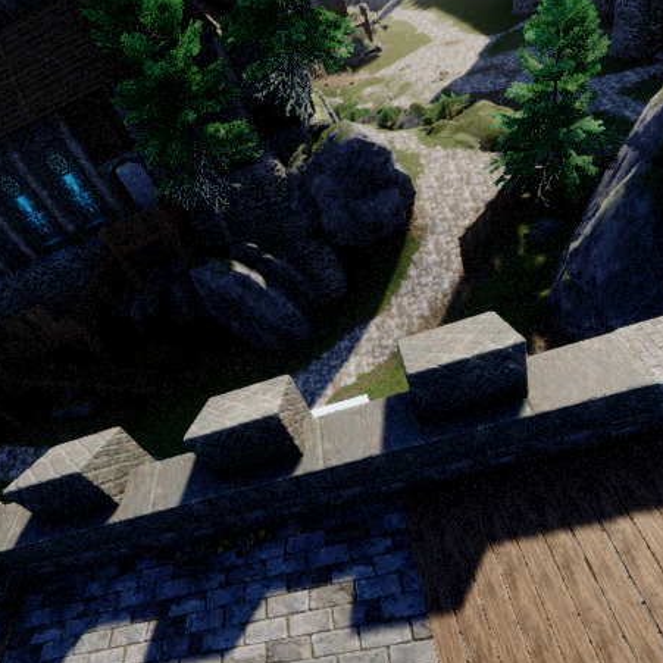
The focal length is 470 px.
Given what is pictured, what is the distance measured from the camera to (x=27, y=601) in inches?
281

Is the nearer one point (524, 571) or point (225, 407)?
point (524, 571)

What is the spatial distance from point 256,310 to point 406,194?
404 inches

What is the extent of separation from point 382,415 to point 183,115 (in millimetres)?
16757

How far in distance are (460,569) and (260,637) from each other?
2.72 m

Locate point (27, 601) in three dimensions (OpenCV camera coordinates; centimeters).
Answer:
(-517, 459, 714)

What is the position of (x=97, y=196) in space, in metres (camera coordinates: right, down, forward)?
(-12.30, -6.92, 24.79)

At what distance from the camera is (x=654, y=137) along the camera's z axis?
59.7 ft

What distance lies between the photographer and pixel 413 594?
5.56 metres

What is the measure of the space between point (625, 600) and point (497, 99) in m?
41.7

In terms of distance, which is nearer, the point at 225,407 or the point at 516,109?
the point at 225,407

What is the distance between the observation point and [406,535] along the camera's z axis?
20.2 ft

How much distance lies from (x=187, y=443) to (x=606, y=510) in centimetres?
524

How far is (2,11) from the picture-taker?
879 inches

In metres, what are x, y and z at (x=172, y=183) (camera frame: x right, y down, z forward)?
(-7.02, -6.34, 21.02)

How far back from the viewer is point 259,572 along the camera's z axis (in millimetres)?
6365

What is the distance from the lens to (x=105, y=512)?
22.0 ft

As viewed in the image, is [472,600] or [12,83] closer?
[472,600]

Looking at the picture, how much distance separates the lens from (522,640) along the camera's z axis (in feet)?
16.0

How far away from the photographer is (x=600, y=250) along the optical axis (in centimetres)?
1856

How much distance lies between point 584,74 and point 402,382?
15.0 metres

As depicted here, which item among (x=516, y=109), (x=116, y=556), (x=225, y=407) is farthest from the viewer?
(x=516, y=109)

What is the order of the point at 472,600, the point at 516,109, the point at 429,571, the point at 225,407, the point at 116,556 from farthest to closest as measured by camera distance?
the point at 516,109 > the point at 116,556 > the point at 225,407 > the point at 429,571 > the point at 472,600
